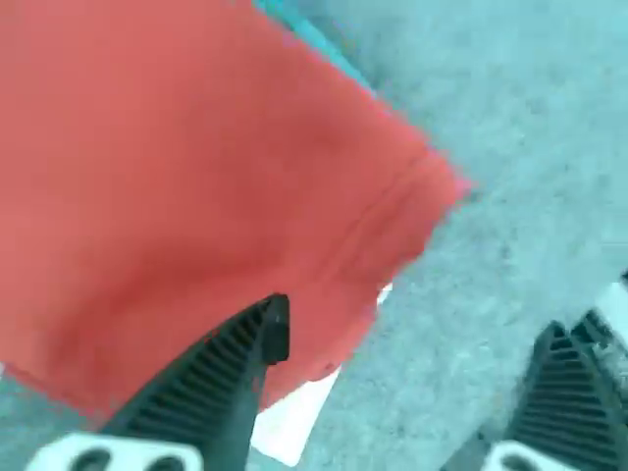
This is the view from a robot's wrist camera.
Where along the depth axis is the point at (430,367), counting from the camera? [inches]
Around 10 in

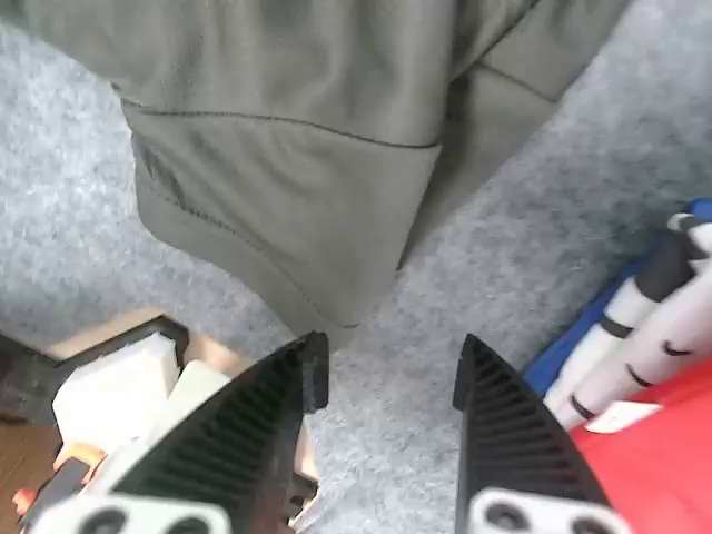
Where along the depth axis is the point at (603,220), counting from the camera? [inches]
Around 7 in

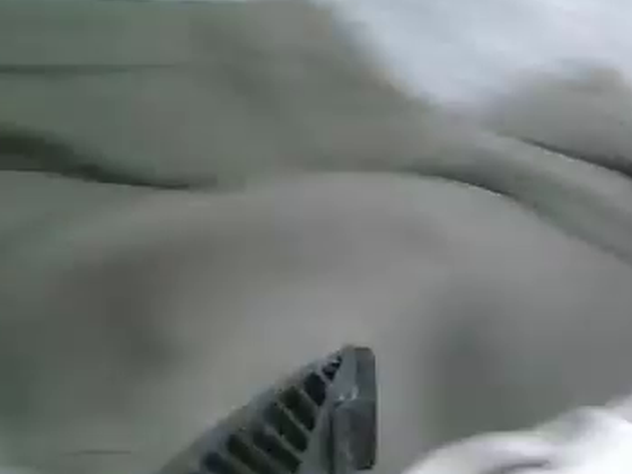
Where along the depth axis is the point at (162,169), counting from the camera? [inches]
Around 8 in

